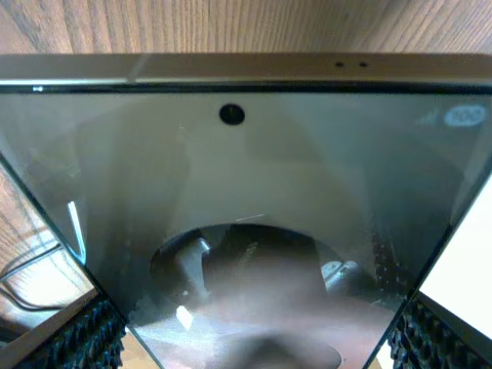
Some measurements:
finger alignment to the phone: left by 0 inches, up by 2 inches
